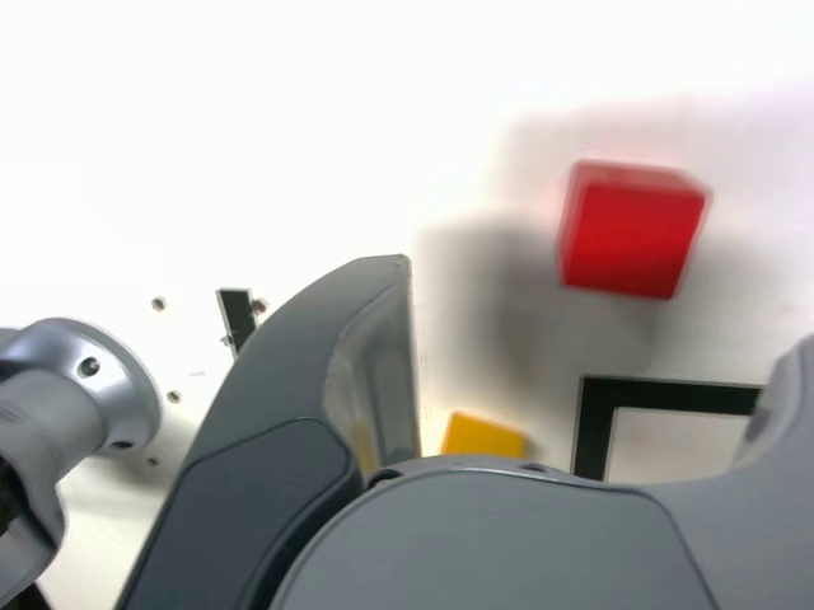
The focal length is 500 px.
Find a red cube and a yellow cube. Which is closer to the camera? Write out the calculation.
Red cube: at (634, 230), depth ≈ 16.8 cm
Yellow cube: at (483, 437), depth ≈ 26.5 cm
Comparison: 16.8 < 26.5
Answer: red cube
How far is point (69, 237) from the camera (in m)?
0.277
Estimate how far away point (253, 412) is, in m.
0.078
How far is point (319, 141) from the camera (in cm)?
22.1
